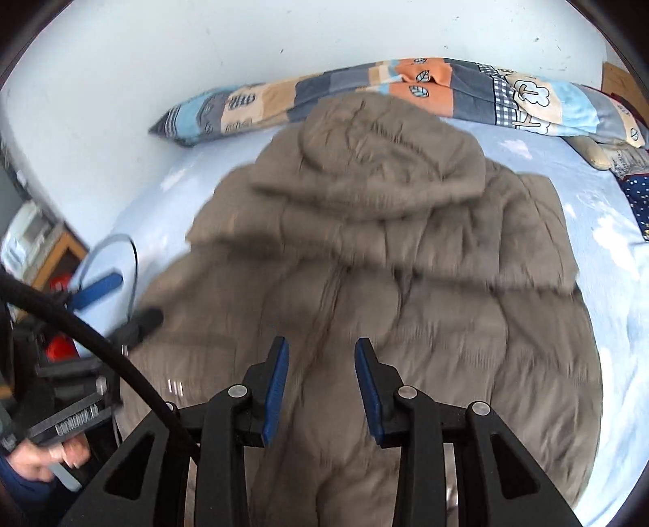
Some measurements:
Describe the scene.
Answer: A brown quilted jacket with a hood is spread out on a light blue sheet, with a long, colourful patterned cushion beyond it. Black gripper jaws with blue tips reach in from the bottom edge. At the left, a hand is near another black device with a cable.
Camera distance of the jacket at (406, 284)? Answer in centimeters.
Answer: Estimated at 20.7 cm.
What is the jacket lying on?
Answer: A bed with a light blue sheet
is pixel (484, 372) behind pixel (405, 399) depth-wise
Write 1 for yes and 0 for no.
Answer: 1
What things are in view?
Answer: A brown hooded puffer jacket, a light blue sheet, a long patterned cushion, black and blue gripper jaws, a black cable and part of a person's hand are in view.
